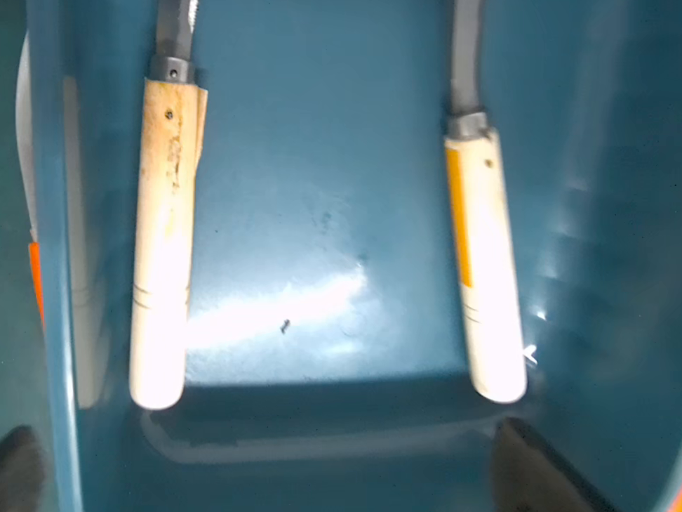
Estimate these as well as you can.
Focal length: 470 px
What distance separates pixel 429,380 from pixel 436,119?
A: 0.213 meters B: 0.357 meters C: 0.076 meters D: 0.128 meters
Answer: D
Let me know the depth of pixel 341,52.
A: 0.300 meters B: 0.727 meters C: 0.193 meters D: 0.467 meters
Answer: C
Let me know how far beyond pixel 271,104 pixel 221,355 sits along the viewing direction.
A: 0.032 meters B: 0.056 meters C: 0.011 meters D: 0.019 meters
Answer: A
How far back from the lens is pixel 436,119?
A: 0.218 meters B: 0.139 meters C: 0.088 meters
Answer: A
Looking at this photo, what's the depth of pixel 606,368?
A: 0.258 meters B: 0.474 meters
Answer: A
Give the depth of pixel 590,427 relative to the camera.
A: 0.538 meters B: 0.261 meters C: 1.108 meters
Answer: B
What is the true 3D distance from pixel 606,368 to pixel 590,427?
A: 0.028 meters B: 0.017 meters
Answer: A
